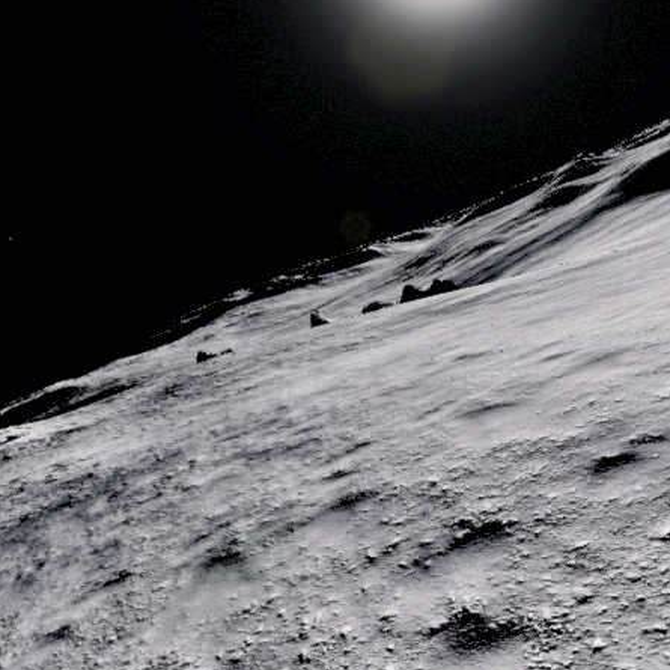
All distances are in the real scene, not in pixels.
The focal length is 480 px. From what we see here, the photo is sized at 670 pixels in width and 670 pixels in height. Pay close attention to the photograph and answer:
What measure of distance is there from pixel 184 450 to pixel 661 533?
1423 centimetres

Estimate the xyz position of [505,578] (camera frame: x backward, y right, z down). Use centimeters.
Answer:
(-359, 122, 175)

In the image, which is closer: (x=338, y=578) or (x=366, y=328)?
(x=338, y=578)

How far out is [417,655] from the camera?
10.9 feet

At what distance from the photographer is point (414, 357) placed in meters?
14.1

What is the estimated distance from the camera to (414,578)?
4.09m

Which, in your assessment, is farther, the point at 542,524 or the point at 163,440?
the point at 163,440

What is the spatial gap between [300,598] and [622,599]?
9.11ft

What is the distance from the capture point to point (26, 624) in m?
7.41

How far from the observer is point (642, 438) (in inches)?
174

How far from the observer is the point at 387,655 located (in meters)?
3.44

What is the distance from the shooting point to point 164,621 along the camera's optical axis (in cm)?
551

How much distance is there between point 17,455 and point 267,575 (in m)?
41.3

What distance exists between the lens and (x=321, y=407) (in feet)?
42.8

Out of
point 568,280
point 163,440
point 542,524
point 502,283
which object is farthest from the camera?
point 502,283

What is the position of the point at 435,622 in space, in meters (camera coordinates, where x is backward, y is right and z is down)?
(-3.51, 0.71, 2.01)

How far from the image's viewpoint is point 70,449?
3028cm

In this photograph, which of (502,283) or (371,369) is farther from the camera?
(502,283)

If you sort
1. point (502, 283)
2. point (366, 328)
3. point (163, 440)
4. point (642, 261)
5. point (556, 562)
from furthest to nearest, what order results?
1. point (366, 328)
2. point (502, 283)
3. point (163, 440)
4. point (642, 261)
5. point (556, 562)

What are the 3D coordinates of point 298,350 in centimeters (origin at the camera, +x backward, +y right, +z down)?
(-3100, -233, 93)

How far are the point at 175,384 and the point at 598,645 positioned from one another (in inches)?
1745

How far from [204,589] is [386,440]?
11.2ft

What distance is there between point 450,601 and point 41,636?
603cm
